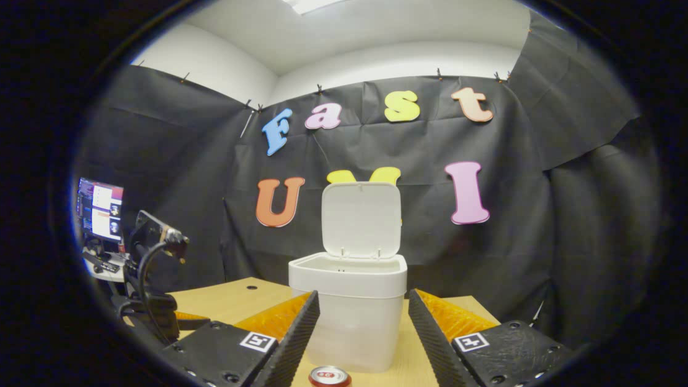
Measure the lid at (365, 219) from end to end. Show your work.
Actual size ≈ 19.1 cm
Edge pixels: (321, 219), (400, 219)
Size in pixels = 400 - 321 = 79 px
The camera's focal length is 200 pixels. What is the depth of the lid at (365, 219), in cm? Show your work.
Depth = focal length × actual size / size in pixels = 200 × 19.1 / 79 = 48.4 cm
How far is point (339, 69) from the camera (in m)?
1.238
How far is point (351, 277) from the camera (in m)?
0.270
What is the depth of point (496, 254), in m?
0.672
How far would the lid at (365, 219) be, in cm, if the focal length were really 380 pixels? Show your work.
Depth = focal length × actual size / size in pixels = 380 × 19.1 / 79 = 91.9 cm
